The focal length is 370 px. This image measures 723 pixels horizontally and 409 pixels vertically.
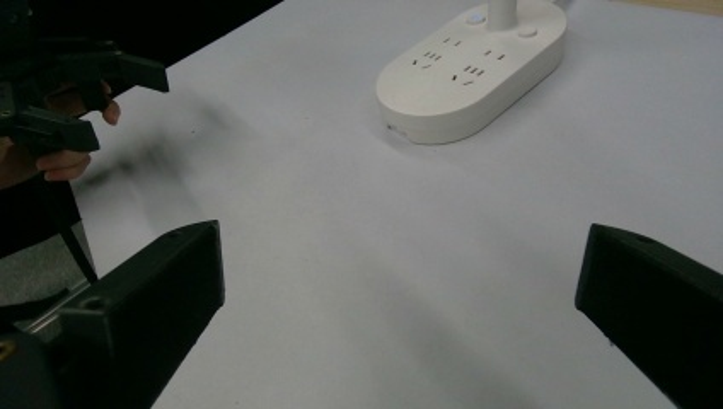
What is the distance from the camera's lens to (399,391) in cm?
18.7

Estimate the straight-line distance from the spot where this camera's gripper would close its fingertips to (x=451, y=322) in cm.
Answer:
11.3

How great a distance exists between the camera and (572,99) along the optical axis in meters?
0.28

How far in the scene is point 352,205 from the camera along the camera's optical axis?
272mm

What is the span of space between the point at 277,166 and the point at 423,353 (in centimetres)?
19.9

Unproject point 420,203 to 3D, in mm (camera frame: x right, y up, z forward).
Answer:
(41, 0, 256)

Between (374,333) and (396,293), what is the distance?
0.03 m

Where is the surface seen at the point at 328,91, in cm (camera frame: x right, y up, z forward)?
(-3.3, 11.4, 37.4)

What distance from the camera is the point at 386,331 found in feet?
0.68

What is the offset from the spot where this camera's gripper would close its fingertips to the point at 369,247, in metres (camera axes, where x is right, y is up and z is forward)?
(-0.003, -0.022, 0.133)

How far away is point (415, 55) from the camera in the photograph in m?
0.32

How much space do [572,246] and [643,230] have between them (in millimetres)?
38

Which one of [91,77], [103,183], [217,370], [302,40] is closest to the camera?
[217,370]

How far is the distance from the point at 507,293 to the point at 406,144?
142mm

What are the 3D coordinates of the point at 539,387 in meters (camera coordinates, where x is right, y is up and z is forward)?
(0.083, -0.086, 0.171)

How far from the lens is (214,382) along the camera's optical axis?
21.5 cm

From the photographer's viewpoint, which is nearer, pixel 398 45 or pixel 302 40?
pixel 398 45

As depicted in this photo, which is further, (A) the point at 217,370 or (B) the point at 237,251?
(B) the point at 237,251

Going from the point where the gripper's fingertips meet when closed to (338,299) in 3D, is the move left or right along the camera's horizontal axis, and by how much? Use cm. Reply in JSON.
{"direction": "left", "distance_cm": 2.3}

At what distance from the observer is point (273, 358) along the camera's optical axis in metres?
0.21

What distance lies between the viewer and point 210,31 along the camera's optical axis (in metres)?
0.63

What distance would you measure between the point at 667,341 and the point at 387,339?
0.15m

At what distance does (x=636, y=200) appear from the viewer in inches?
8.47

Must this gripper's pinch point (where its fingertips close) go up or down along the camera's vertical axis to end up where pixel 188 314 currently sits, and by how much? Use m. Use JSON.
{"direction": "down", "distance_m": 0.017}

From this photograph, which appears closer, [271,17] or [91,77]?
[91,77]

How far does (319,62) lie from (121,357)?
39.8 centimetres

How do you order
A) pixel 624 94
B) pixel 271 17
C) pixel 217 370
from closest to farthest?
1. pixel 217 370
2. pixel 624 94
3. pixel 271 17
